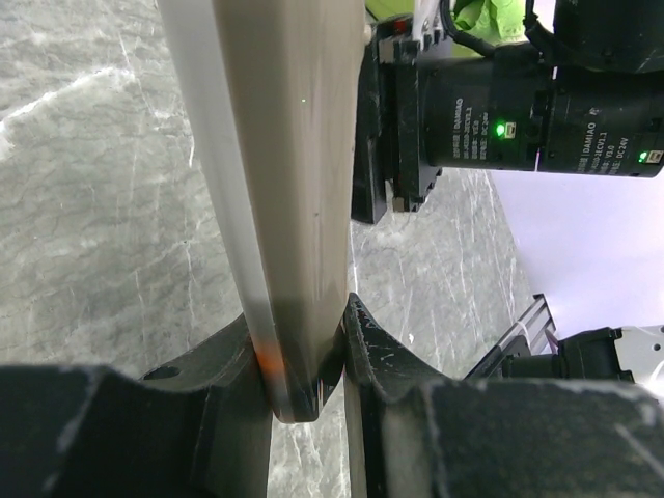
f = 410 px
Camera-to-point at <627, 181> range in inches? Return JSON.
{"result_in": 25.2}

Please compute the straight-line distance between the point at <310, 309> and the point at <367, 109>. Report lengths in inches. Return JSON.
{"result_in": 5.7}

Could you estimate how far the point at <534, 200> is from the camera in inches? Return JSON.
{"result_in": 28.7}

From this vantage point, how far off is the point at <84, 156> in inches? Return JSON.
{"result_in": 8.4}

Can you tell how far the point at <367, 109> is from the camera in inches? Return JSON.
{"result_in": 7.7}

